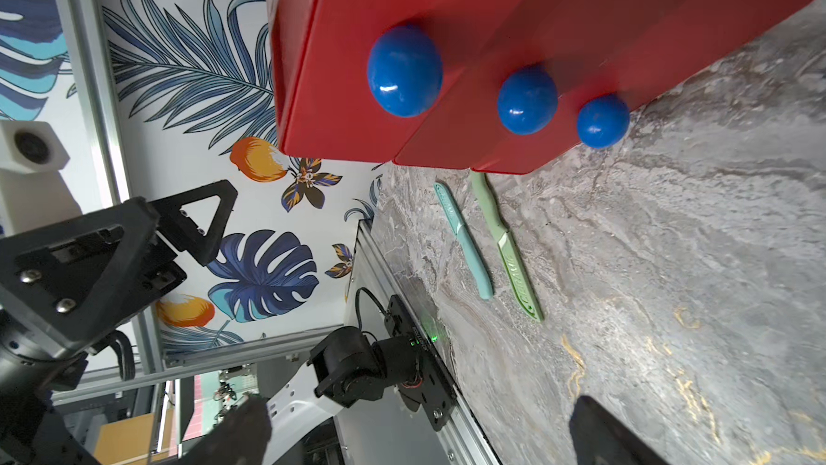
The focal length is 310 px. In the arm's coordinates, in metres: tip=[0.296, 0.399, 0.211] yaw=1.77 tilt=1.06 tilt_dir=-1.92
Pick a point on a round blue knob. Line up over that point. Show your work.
Round blue knob: at (405, 60)
Spot straight below the gripper: (680, 324)
Error right in the picture ≈ -0.021 m
Error up in the picture ≈ 0.112 m
Picture right, in the arm's axes = (cos(yaw), sin(yaw)) = (cos(1.77), sin(1.77)) = (-0.198, 0.980)
Picture up, in the arm's axes = (-sin(yaw), cos(yaw)) = (-0.980, -0.198)
Move = error right × picture right + error up × picture up = -0.021 × (-0.198, 0.980) + 0.112 × (-0.980, -0.198) = (-0.106, -0.043) m
New position = tip + move = (0.296, 0.399) + (-0.106, -0.043) = (0.190, 0.356) m
Length of the move = √((-0.106)² + (-0.043)²) = 0.114 m
Lined up to begin with (within 0.02 m)? 0.114 ≥ 0.02, so no
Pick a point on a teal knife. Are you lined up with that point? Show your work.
Teal knife: at (458, 227)
Spot straight below the gripper: (680, 324)
Error right in the picture ≈ -0.222 m
Error up in the picture ≈ 0.065 m
Picture right, in the arm's axes = (cos(yaw), sin(yaw)) = (cos(1.77), sin(1.77)) = (-0.198, 0.980)
Picture up, in the arm's axes = (-sin(yaw), cos(yaw)) = (-0.980, -0.198)
Move = error right × picture right + error up × picture up = -0.222 × (-0.198, 0.980) + 0.065 × (-0.980, -0.198) = (-0.020, -0.230) m
New position = tip + move = (0.296, 0.399) + (-0.020, -0.230) = (0.276, 0.169) m
Length of the move = √((-0.020)² + (-0.230)²) = 0.231 m
Lined up (within 0.02 m)? 0.231 ≥ 0.02, so no
